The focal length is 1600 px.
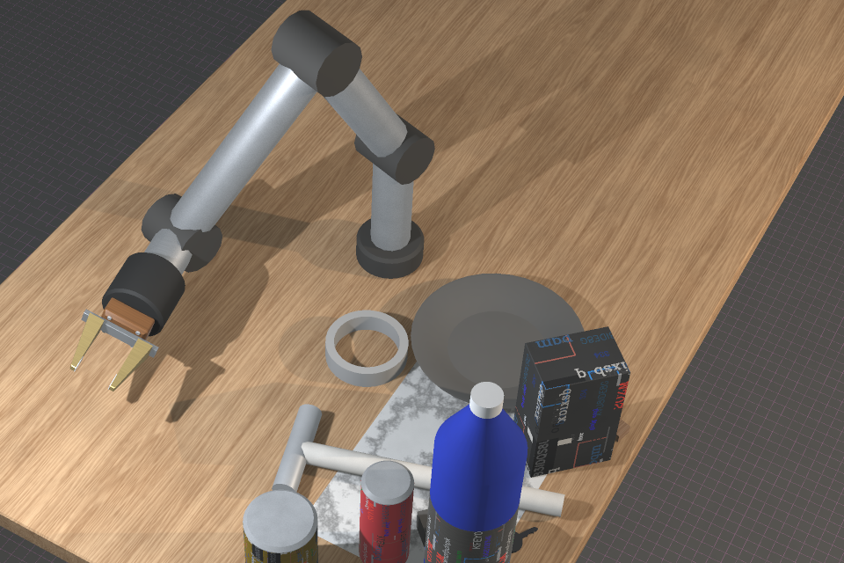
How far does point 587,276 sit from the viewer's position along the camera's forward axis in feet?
6.447

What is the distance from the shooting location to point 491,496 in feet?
4.875

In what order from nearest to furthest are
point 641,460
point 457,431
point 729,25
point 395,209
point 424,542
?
point 457,431 < point 424,542 < point 395,209 < point 729,25 < point 641,460

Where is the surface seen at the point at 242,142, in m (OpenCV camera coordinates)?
(-0.190, -0.146, 1.691)

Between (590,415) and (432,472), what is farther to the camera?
(590,415)

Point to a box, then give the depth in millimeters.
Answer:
(571, 399), 1670 millimeters

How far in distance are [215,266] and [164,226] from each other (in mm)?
164

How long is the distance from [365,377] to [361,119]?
30.3 cm

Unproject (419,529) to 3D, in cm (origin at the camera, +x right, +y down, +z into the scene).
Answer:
(-0.2, 26.2, 169.7)

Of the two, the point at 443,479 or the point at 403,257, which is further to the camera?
the point at 403,257

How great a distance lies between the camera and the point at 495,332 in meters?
1.892

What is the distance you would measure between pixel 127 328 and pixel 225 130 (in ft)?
1.558

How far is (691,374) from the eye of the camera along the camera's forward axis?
2.906 m

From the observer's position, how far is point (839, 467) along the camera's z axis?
2782 mm

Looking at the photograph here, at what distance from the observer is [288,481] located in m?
1.712

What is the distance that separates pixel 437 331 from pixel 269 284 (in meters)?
0.215

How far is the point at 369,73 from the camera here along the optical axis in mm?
2198

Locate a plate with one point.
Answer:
(485, 331)

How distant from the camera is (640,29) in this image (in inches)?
90.12
